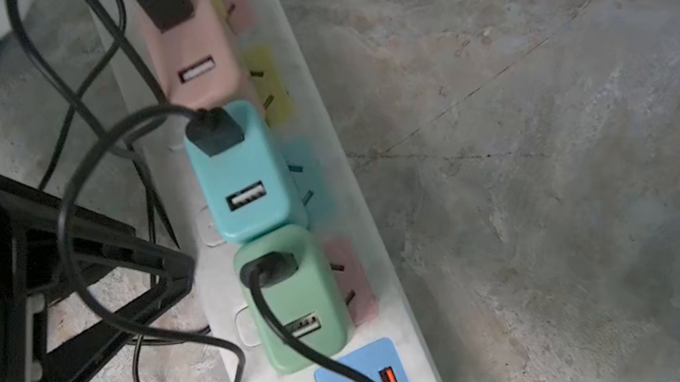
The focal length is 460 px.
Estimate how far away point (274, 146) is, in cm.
15.1
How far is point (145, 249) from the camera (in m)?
0.163
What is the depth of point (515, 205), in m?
0.211
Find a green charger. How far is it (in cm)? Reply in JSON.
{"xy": [300, 291], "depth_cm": 14.0}
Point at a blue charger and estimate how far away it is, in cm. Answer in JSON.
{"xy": [246, 184], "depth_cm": 14.4}
